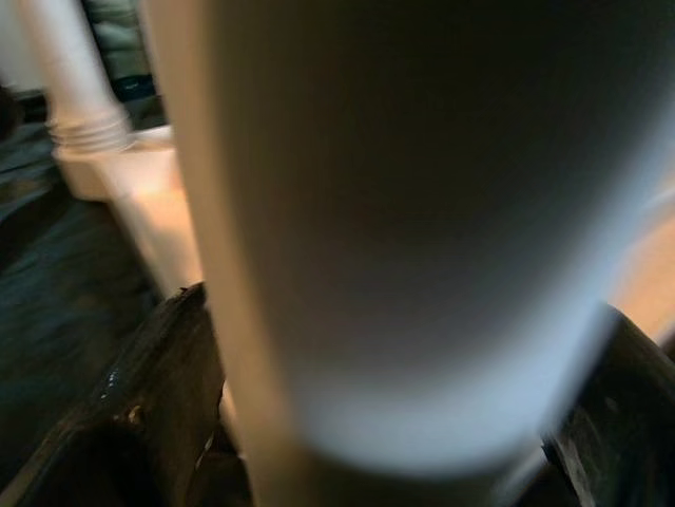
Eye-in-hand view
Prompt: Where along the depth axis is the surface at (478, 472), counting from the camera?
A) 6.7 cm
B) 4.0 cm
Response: A) 6.7 cm

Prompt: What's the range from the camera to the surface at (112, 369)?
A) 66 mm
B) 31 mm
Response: A) 66 mm

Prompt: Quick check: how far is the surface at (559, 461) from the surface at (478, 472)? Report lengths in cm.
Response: 1.5 cm.

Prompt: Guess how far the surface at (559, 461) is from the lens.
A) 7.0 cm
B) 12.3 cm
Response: A) 7.0 cm

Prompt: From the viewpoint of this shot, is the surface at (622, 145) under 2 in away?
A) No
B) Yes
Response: A) No

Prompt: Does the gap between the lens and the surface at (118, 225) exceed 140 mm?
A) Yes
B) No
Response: A) Yes

